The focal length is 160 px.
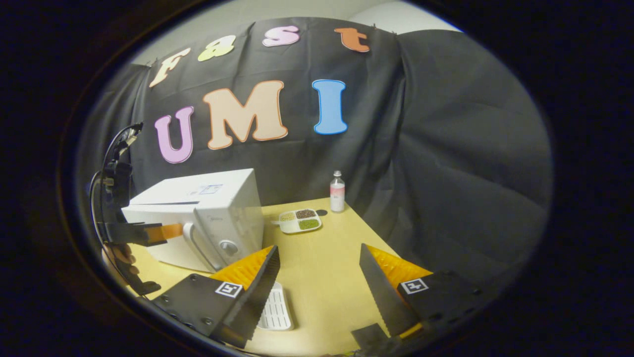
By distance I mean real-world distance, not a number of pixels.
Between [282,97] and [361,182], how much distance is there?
62.5 cm

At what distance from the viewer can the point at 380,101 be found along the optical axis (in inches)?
26.32

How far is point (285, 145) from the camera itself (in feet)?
2.21

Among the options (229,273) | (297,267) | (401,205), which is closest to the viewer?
(229,273)

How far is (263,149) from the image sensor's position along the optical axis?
65.2 centimetres

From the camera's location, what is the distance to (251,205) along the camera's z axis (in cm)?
42.9

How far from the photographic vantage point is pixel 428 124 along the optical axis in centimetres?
61.0

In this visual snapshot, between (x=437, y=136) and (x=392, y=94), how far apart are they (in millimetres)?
349

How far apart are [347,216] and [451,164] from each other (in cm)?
56.4

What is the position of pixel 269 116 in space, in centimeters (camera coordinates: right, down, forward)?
(-20.2, -31.3, 60.1)

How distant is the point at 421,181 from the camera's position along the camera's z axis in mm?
715

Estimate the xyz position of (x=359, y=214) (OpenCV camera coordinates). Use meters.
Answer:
(0.256, 0.227, 0.935)

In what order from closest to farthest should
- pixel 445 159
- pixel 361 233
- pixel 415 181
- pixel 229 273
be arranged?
pixel 229 273 < pixel 361 233 < pixel 445 159 < pixel 415 181

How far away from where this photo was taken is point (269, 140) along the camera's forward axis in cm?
64.4

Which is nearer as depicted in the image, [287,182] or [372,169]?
[287,182]

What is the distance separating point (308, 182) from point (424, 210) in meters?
0.65

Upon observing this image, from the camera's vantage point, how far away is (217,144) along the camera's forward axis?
58.4cm

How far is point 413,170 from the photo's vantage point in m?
0.75

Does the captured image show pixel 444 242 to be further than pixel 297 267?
Yes

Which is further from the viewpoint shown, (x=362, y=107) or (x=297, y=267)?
(x=362, y=107)

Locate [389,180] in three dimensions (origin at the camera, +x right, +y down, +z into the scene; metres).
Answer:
(0.421, -0.008, 0.885)

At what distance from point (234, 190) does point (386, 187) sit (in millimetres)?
827

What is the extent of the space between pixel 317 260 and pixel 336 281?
9.7cm
